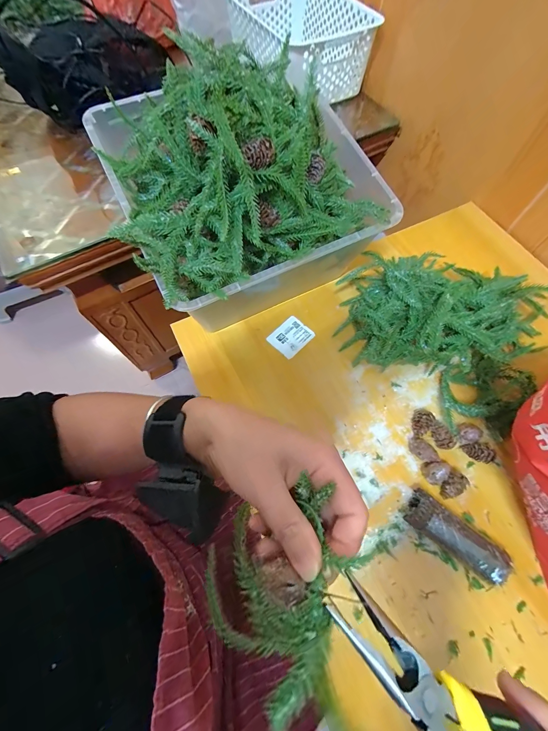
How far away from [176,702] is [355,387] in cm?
33.6

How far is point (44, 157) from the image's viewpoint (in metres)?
0.606

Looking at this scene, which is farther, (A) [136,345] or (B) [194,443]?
(A) [136,345]

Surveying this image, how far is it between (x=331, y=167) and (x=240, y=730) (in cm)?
61.7

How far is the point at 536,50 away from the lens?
1.352 ft

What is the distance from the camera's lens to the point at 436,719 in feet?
0.414

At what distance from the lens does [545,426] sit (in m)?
0.238

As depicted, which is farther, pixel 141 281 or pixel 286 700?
pixel 141 281

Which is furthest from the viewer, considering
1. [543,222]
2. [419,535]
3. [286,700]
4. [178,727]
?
[543,222]

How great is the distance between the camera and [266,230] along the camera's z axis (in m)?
0.311

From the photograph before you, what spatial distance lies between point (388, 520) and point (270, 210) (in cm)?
36.4

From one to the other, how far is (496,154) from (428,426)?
0.494 m

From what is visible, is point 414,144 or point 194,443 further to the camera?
point 414,144

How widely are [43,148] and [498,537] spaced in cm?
102.5

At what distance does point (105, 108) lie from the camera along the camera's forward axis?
363 mm

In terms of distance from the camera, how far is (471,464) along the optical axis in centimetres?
36.8

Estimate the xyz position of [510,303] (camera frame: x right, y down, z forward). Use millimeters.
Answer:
(316, -82, 394)

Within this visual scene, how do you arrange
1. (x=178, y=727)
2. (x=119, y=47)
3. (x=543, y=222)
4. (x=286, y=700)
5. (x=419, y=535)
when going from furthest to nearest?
(x=119, y=47) > (x=543, y=222) > (x=419, y=535) > (x=178, y=727) > (x=286, y=700)

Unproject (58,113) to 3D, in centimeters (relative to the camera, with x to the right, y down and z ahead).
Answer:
(-46.5, -54.5, 63.8)

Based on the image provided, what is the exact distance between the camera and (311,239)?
1.070ft

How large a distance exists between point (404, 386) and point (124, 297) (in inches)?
22.61

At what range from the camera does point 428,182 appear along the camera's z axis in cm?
63.7

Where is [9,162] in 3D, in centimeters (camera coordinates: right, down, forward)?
(-54.5, -41.9, 60.9)
